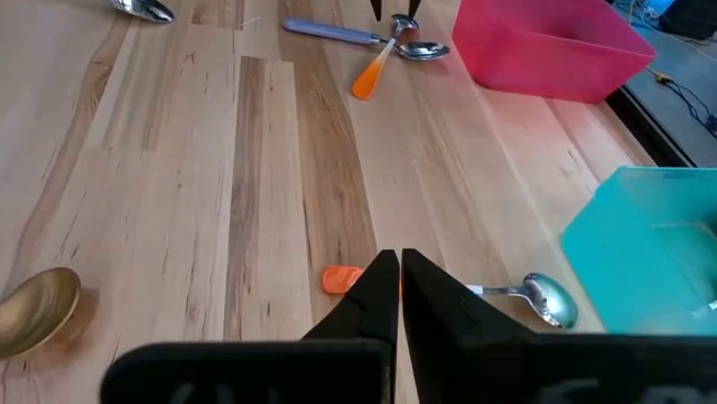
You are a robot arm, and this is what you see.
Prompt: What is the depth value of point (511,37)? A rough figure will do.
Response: 33 cm.

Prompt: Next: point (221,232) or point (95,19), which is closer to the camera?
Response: Point (221,232).

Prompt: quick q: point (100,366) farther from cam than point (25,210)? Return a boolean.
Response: False

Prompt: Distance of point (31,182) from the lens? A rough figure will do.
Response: 20 cm.

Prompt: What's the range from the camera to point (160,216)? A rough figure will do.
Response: 21 cm.

